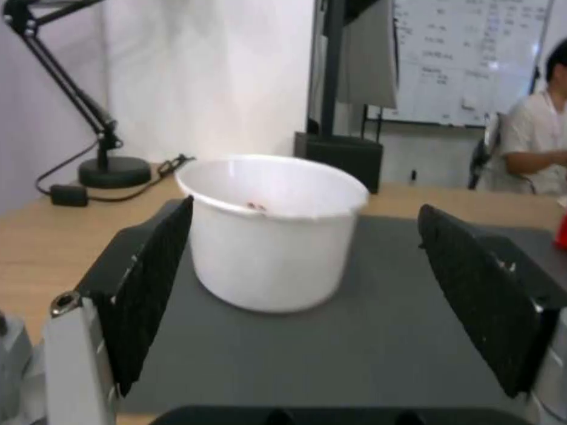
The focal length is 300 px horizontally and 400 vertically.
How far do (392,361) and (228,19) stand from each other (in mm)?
705

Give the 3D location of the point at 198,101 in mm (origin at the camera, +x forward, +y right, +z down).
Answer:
(782, -225, -221)

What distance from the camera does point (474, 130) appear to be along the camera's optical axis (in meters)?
3.004

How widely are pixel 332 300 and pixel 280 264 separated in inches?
3.54

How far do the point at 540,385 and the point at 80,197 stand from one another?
0.592 meters

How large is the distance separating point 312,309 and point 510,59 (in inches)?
132.71

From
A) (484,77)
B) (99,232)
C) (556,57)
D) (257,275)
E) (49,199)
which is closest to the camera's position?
(257,275)

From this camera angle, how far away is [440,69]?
8.853 ft

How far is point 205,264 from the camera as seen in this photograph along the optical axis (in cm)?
31.2

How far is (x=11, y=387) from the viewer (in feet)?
0.221

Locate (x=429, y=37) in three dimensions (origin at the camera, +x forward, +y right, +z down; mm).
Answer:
(2608, 1290, -1164)

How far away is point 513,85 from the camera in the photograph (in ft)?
9.152

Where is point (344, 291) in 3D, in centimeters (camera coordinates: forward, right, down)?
(35.4, 7.3, 7.1)

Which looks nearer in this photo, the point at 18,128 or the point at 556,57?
the point at 18,128

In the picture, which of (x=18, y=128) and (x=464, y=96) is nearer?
(x=18, y=128)

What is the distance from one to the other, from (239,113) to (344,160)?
29.7 cm

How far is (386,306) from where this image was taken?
0.338m

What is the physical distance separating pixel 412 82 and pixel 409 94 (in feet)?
0.253

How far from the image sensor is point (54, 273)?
1.100ft

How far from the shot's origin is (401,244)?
1.593 ft

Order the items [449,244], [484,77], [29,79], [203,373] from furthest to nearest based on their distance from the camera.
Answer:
[484,77] > [29,79] > [203,373] > [449,244]

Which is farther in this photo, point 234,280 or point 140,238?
point 234,280

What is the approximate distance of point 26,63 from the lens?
707mm
